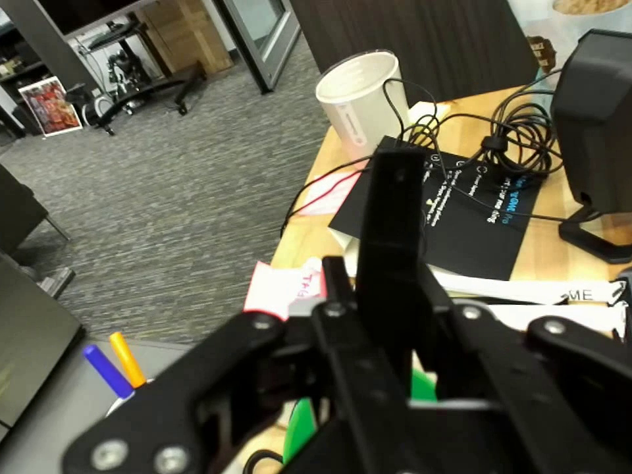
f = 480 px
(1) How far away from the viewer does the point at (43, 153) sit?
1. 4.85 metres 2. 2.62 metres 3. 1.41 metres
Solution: 1.
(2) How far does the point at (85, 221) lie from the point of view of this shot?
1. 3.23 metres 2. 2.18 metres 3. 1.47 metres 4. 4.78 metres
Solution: 1.
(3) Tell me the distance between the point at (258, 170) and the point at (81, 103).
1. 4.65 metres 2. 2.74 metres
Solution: 2.
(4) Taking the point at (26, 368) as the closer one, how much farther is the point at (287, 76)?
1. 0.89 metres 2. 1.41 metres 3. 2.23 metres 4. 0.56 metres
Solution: 2.
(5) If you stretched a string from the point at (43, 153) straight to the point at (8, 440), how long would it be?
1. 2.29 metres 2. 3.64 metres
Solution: 2.
